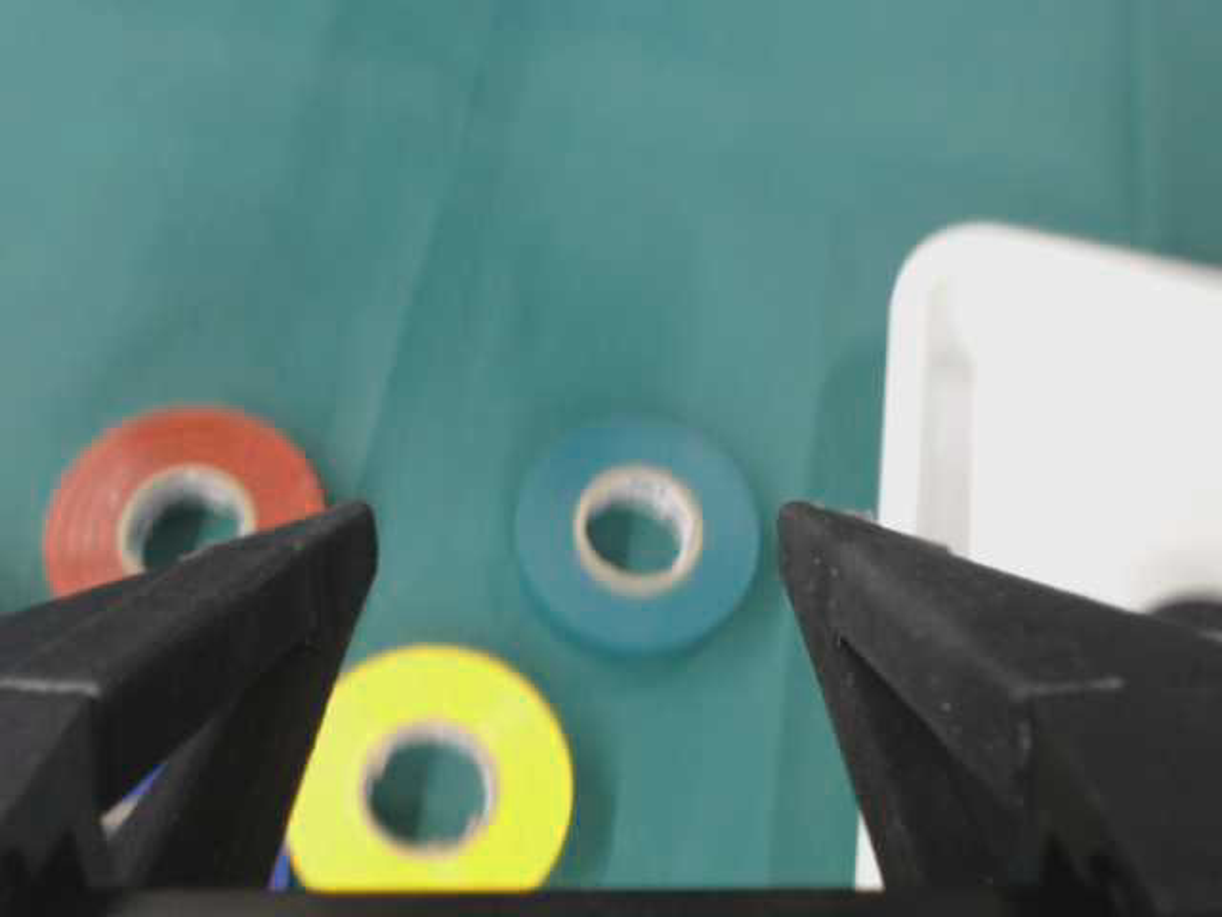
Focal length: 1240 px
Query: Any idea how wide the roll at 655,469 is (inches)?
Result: 2.7in
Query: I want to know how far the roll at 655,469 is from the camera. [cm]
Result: 35.7cm
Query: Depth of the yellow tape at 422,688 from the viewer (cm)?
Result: 32.5cm
